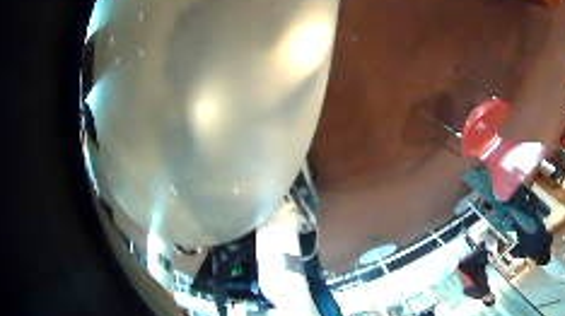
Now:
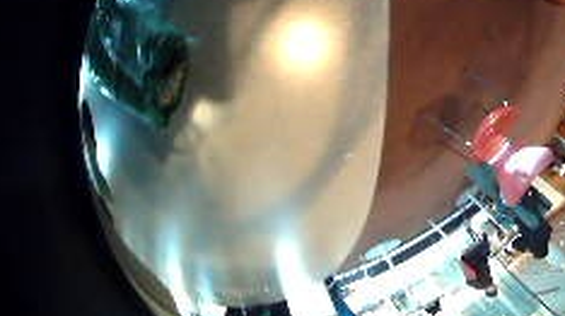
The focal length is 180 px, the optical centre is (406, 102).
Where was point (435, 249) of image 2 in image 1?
[433, 258]
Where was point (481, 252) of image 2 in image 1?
[478, 259]
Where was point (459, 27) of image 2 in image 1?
[451, 28]
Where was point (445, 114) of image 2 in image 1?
[441, 113]
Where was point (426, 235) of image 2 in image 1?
[423, 242]
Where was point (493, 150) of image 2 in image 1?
[485, 144]
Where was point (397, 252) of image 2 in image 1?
[392, 258]
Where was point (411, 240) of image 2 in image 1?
[408, 246]
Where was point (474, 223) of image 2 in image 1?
[473, 231]
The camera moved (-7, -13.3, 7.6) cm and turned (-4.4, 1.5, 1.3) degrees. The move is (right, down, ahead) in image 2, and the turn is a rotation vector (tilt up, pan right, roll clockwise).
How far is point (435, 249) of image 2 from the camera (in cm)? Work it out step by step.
Match in image 1: (433, 258)
Lens distortion: too large to triangulate
Estimated depth ≈ 253.5 cm
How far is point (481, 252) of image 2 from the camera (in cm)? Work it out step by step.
Match in image 1: (478, 259)
Lens distortion: too large to triangulate
Estimated depth ≈ 203.7 cm
